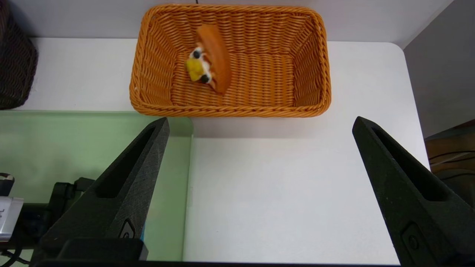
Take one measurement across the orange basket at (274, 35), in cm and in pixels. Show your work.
Real size ≈ 29.6 cm
Opposite edges: (134, 59), (328, 62)
Size in the image = √((328 - 134)² + (62 - 59)²) = 194 px
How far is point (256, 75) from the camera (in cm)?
45.0
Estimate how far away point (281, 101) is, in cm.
43.0
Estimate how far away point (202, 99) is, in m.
0.43
